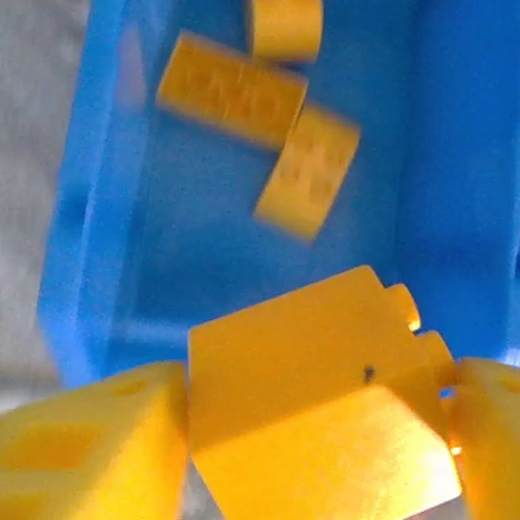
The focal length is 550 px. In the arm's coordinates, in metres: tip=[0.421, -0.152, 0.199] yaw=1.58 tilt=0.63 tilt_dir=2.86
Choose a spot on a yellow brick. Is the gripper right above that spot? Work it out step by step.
Yellow brick: pixel (305, 383)
Spot straight below the gripper: (318, 392)
Gap right in the image: about -0.005 m
Gap up in the image: about 0.004 m
Image right, in the arm's axes = (cos(yaw), sin(yaw)) = (cos(1.58), sin(1.58)) = (-0.009, 1.000)
Image up, in the arm's axes = (-sin(yaw), cos(yaw)) = (-1.000, -0.009)
Move = gap right * image right + gap up * image up = -0.005 * (-0.009, 1.000) + 0.004 * (-1.000, -0.009) = (-0.004, -0.005) m
New position = tip + move = (0.421, -0.152) + (-0.004, -0.005) = (0.417, -0.157) m
Length of the move = sqrt((-0.004)^2 + (-0.005)^2) = 0.006 m
Lined up (within 0.02 m)? 0.006 < 0.02, so yes
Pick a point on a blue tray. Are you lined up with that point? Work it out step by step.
Blue tray: pixel (90, 203)
Spot straight below the gripper: (318, 392)
Gap right in the image: about -0.053 m
Gap up in the image: about 0.040 m
Image right, in the arm's axes = (cos(yaw), sin(yaw)) = (cos(1.58), sin(1.58)) = (-0.009, 1.000)
Image up, in the arm's axes = (-sin(yaw), cos(yaw)) = (-1.000, -0.009)
Move = gap right * image right + gap up * image up = -0.053 * (-0.009, 1.000) + 0.040 * (-1.000, -0.009) = (-0.040, -0.053) m
New position = tip + move = (0.421, -0.152) + (-0.040, -0.053) = (0.381, -0.205) m
Length of the move = sqrt((-0.040)^2 + (-0.053)^2) = 0.066 m
Lined up (within 0.02 m)? 0.066 >= 0.02, so no
